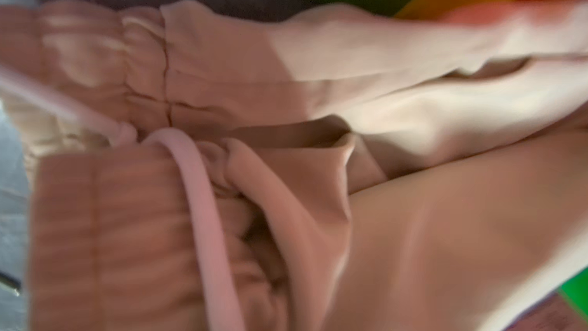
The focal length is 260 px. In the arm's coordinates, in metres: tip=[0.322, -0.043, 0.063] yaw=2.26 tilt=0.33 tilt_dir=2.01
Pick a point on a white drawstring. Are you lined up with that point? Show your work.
White drawstring: at (225, 319)
Going straight down, the gripper lands at: (225, 192)
Gap right in the image: about -0.014 m
Gap up in the image: about 0.028 m (measured parallel to the ground, though from here the point appears below the landing spot)
Image right, in the arm's axes = (cos(yaw), sin(yaw)) = (cos(2.26), sin(2.26)) = (-0.636, 0.772)
Image up, in the arm's axes = (-sin(yaw), cos(yaw)) = (-0.772, -0.636)
Move = gap right * image right + gap up * image up = -0.014 * (-0.636, 0.772) + 0.028 * (-0.772, -0.636) = (-0.013, -0.029) m
Goal = tip + move = (0.322, -0.043) + (-0.013, -0.029) = (0.309, -0.072) m
Distance to move = sqrt((-0.013)^2 + (-0.029)^2) = 0.032 m
Lined up (within 0.02 m)? 0.032 >= 0.02, so no
